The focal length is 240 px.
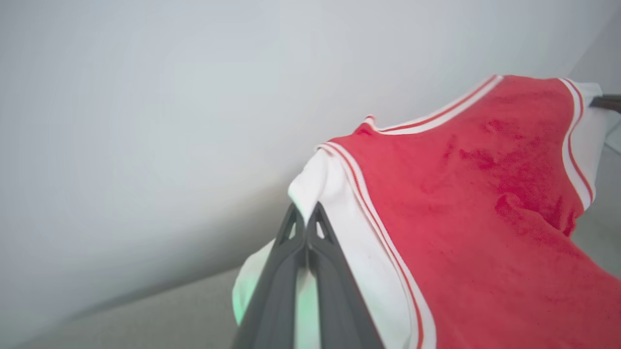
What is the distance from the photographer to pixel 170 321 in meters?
0.231

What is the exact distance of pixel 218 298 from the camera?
0.832 feet

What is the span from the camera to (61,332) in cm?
22.7
